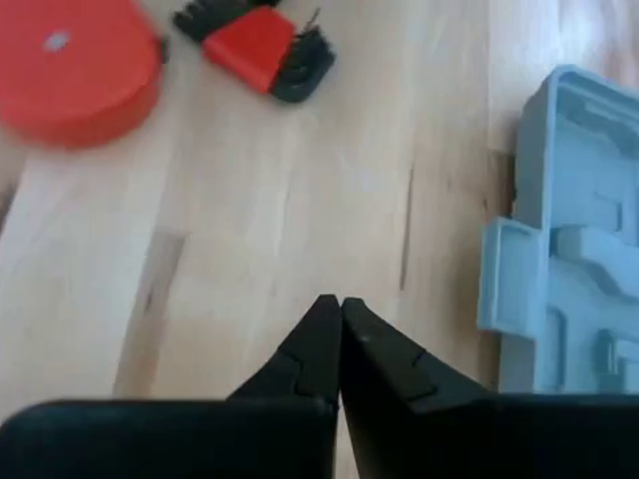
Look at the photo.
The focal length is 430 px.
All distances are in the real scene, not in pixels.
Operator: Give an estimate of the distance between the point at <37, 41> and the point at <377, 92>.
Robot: about 12.7 cm
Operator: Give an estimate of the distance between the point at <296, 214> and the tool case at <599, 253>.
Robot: about 12.5 cm
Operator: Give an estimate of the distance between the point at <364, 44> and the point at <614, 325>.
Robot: about 16.0 cm
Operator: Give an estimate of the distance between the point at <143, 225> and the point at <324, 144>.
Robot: about 7.6 cm
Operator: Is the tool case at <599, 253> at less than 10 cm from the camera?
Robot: no
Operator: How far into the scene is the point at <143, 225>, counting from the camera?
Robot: about 14.4 cm
